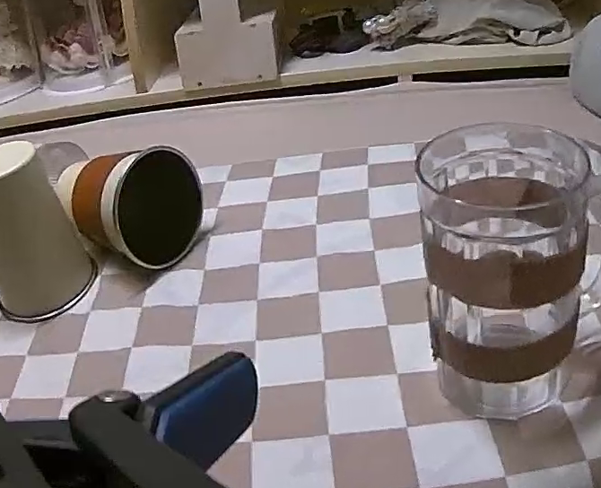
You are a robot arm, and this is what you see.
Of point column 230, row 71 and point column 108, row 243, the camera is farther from point column 230, row 71.
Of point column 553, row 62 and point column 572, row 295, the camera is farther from point column 553, row 62.
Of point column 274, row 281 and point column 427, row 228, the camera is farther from point column 274, row 281.
